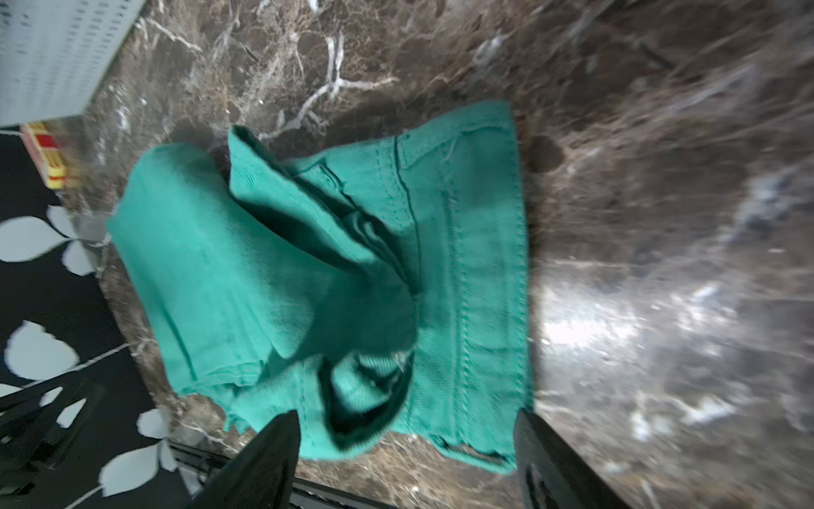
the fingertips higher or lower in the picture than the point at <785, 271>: Lower.
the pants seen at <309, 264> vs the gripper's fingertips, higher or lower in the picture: Higher.
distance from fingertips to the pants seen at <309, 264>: 11 centimeters.
